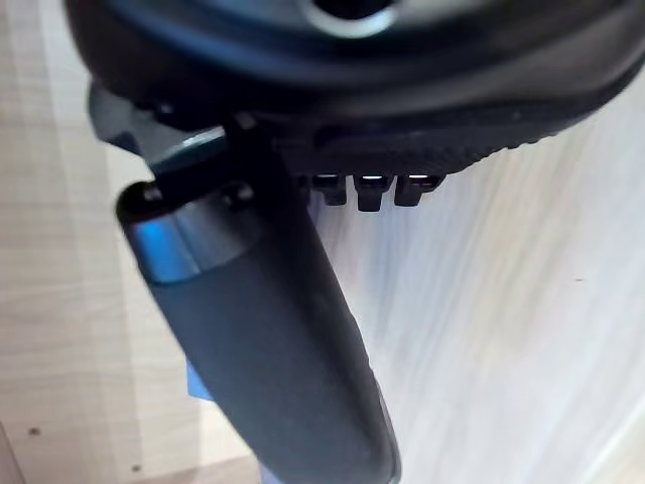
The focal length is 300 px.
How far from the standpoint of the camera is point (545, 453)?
15.2 cm

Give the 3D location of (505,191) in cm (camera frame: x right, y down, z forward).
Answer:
(9.2, -2.8, 15.9)

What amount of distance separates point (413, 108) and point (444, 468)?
9.61 inches

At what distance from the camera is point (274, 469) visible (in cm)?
8.0

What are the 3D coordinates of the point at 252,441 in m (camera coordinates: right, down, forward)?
(-0.019, 0.047, 0.074)

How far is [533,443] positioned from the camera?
156mm

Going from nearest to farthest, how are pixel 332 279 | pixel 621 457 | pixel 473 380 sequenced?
pixel 332 279, pixel 621 457, pixel 473 380

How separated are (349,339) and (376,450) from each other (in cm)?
3.6

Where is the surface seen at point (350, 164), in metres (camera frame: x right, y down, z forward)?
(0.005, -0.019, 0.071)

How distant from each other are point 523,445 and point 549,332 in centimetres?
6.7

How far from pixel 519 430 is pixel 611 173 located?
13.3 cm

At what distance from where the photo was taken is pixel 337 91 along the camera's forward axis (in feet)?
0.150

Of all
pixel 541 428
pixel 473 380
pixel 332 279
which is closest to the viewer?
pixel 332 279

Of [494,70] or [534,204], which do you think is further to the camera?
[534,204]

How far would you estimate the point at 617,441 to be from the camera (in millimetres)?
128

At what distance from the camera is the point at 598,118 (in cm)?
12.2

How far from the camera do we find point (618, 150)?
0.117m

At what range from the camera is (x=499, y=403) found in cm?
16.8

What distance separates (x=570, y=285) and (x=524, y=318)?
28 mm

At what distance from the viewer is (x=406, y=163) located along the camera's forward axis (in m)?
0.072

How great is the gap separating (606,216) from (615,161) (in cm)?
2.1
